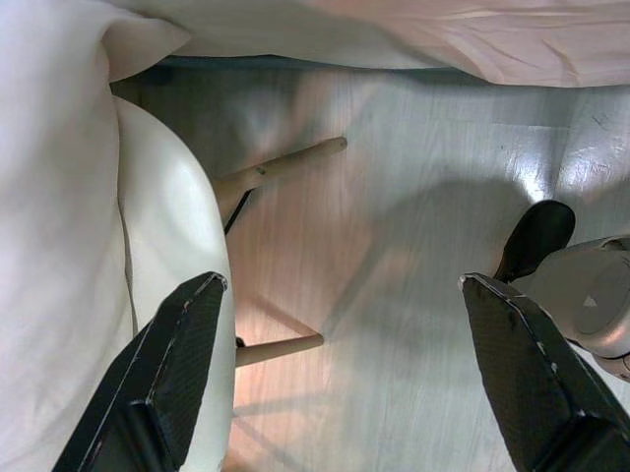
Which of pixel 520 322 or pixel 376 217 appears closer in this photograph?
pixel 520 322

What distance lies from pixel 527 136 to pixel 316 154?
11.74 inches

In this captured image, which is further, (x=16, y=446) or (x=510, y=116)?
(x=510, y=116)

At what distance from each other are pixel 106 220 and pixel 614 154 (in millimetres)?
596

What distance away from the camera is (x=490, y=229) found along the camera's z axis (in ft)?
1.92

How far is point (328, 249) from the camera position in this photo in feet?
2.24

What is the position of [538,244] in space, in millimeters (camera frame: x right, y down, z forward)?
(298, 13, 540)

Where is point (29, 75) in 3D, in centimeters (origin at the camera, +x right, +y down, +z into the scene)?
(-12.6, -7.0, 17.3)

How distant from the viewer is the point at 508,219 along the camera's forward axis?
0.58m

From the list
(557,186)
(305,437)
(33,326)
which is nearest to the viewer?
(33,326)

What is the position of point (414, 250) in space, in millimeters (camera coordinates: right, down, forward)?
(150, 24, 626)

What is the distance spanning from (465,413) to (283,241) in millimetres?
411

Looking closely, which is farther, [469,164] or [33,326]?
[469,164]

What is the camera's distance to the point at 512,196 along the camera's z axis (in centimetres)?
56.9

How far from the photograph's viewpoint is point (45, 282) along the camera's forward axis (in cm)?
19.2

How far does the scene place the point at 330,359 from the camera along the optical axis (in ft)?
2.30

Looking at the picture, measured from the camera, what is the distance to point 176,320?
81mm

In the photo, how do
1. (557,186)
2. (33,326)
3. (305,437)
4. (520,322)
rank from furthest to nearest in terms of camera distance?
(305,437), (557,186), (33,326), (520,322)

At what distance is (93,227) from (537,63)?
1.131 ft

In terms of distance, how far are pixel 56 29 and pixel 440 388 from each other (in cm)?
66.1

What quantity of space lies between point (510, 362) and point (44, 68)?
218mm

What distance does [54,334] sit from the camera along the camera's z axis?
0.659ft

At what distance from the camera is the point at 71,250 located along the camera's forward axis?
20.4 centimetres
